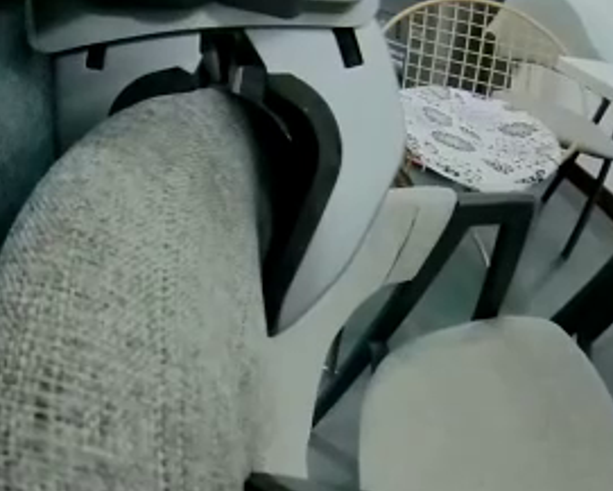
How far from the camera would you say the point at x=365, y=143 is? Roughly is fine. 12 cm
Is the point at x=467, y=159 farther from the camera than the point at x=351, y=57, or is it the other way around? the point at x=467, y=159
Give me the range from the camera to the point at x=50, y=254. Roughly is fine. 5 cm
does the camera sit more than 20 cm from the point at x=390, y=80 nope
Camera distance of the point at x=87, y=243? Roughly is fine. 6 cm
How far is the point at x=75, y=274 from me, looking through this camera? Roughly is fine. 5 cm
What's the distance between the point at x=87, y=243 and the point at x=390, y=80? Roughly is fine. 10 cm
